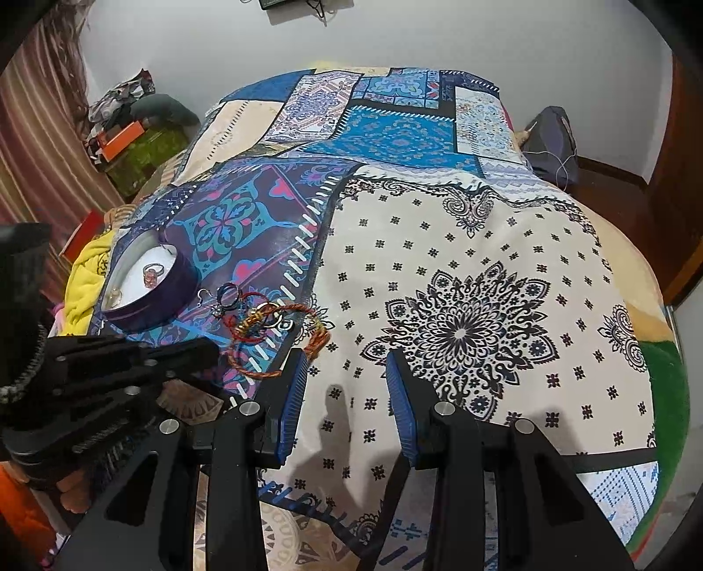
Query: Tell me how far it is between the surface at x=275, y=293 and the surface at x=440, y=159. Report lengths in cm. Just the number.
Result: 31.9
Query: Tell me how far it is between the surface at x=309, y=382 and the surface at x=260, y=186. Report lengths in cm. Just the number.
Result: 19.6
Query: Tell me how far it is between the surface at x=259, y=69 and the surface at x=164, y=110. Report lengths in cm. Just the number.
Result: 62.4
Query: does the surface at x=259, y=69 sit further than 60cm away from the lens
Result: yes
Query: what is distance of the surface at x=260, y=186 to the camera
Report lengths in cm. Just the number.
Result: 25.0
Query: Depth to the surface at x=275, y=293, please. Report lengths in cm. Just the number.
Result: 19.8
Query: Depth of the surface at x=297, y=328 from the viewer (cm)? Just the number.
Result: 18.6
